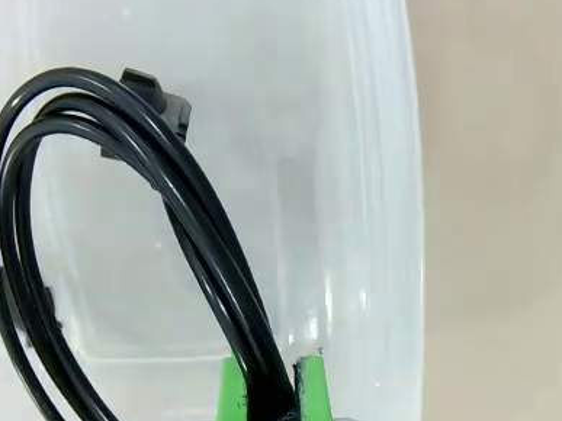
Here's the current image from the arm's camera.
1. Does the surface at column 121, row 370 sit beyond the 50 centimetres mark from the camera?
(a) No (b) Yes
(a) No
2. Based on this photo, what's the distance between the surface at column 488, row 346 and the surface at column 243, row 41?
(a) 20 centimetres (b) 10 centimetres
(a) 20 centimetres
3. Find the distance between the surface at column 269, row 13 and the camera.
(a) 63 centimetres (b) 24 centimetres (c) 39 centimetres
(b) 24 centimetres
